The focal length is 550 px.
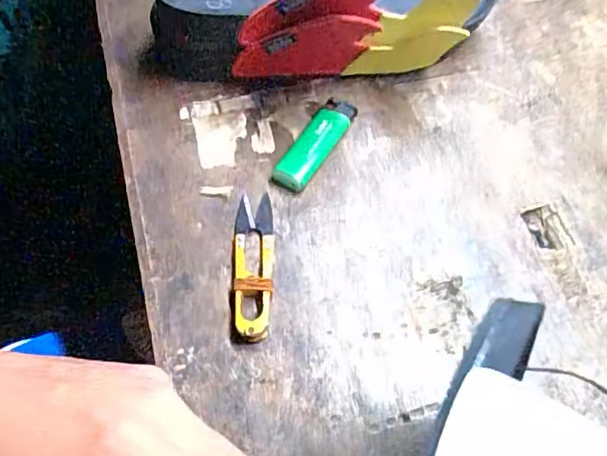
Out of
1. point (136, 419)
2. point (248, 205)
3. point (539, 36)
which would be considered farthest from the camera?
point (539, 36)

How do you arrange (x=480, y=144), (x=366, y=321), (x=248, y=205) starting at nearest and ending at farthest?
1. (x=366, y=321)
2. (x=248, y=205)
3. (x=480, y=144)

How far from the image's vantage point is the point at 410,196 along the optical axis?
37.0cm

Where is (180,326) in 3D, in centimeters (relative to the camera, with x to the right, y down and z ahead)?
(-7.0, 5.6, 30.5)

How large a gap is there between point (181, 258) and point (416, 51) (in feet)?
0.719

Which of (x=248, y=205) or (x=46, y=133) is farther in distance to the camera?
(x=46, y=133)

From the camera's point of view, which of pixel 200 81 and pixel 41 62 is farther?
pixel 41 62

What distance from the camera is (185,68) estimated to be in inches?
16.02

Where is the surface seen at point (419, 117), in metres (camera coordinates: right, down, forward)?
(0.083, -0.078, 0.405)

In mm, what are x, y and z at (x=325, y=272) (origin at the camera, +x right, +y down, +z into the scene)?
(13, 27, 333)

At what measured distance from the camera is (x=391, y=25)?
0.377 metres

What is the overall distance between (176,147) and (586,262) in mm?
276

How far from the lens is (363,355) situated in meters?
0.306

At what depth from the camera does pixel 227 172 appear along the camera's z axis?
0.368m

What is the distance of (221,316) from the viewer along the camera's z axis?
0.312m

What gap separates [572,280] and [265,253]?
0.621ft

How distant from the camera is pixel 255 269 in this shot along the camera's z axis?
0.329 meters

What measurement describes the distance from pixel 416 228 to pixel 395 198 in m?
0.025

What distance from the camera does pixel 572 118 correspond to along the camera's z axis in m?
0.412

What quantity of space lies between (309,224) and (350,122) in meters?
0.089

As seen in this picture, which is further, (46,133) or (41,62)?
(46,133)

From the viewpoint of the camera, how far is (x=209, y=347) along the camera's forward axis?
0.302 metres

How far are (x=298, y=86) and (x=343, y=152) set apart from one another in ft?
0.227
